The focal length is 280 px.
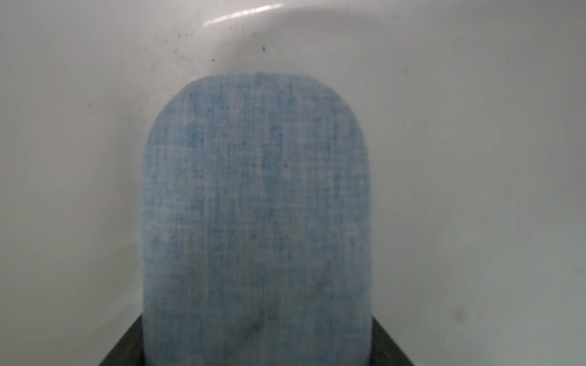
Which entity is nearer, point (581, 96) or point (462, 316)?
point (581, 96)

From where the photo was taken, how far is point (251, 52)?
75 mm

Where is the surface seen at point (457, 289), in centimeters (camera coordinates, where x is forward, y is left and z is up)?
(9.3, -4.7, -2.9)

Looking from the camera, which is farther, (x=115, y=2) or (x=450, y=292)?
(x=450, y=292)

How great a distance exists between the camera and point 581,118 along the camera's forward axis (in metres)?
0.07

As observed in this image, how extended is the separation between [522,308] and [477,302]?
0.41 inches

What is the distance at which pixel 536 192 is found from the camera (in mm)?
81

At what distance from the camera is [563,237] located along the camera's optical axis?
0.08 m

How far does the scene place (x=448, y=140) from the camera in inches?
3.19

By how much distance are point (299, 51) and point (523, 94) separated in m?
0.06

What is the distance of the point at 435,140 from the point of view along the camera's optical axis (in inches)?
3.21

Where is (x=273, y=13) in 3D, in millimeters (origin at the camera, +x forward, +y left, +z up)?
(71, 5, 41)

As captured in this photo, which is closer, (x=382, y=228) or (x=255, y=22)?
(x=255, y=22)

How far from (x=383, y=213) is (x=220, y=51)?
0.214 feet

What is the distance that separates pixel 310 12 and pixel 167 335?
0.273 ft

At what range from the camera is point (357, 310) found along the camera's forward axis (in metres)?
0.07

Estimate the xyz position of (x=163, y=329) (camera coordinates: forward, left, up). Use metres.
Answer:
(0.066, 0.031, -0.033)

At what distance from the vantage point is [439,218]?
0.09 m

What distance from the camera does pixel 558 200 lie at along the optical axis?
81 millimetres

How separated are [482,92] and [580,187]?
0.03 metres
